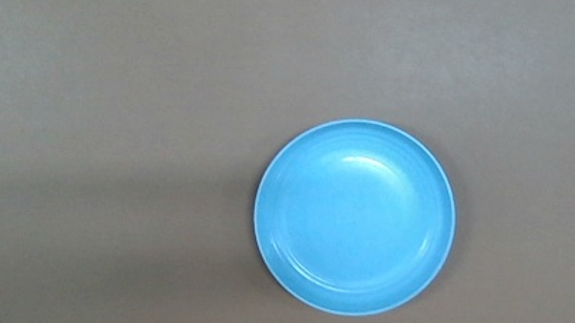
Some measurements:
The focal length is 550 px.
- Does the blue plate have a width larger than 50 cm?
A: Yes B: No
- B
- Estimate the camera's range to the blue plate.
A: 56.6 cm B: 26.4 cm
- A
